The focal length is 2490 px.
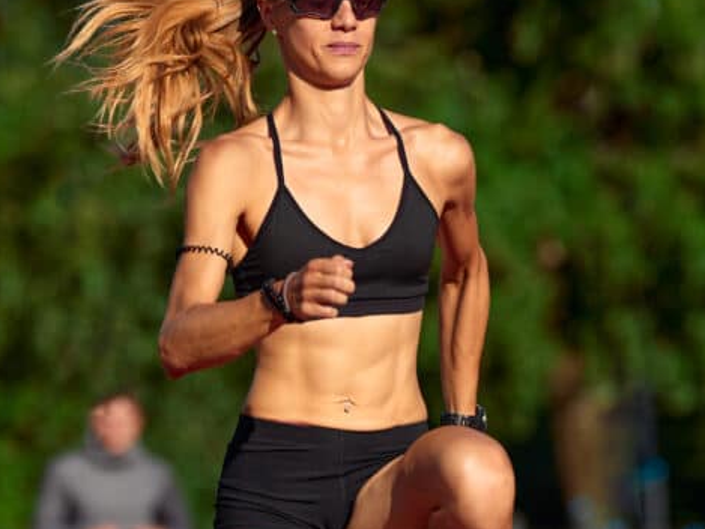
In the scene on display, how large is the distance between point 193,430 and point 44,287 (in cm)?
302

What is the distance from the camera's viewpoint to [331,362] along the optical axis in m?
6.54

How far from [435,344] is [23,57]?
5561 mm

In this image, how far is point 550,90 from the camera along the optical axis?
93.7ft

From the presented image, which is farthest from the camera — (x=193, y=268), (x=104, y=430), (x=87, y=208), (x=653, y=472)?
(x=653, y=472)

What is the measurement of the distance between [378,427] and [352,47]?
101 cm

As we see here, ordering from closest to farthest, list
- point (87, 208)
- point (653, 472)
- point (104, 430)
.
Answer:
point (104, 430) < point (87, 208) < point (653, 472)

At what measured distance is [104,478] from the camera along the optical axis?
12.7m

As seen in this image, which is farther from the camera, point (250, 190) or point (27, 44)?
point (27, 44)

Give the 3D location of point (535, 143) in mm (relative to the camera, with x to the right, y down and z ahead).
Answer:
(2019, -1333, 27427)

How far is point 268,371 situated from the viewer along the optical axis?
6.58 metres

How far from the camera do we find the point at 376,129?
22.2 feet

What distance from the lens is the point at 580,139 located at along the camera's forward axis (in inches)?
1106

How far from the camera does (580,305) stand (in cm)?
2859

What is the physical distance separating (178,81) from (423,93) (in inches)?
759

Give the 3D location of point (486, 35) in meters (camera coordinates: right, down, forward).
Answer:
(1.54, -2.64, 28.79)

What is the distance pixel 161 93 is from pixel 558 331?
21.9 m

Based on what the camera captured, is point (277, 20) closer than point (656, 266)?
Yes

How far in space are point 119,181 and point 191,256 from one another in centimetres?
2013

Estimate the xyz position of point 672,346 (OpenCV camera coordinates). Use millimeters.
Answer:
(3730, 953, 28918)

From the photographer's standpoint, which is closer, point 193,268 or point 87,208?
point 193,268

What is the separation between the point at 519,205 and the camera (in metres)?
26.4

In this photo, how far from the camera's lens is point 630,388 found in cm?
3048
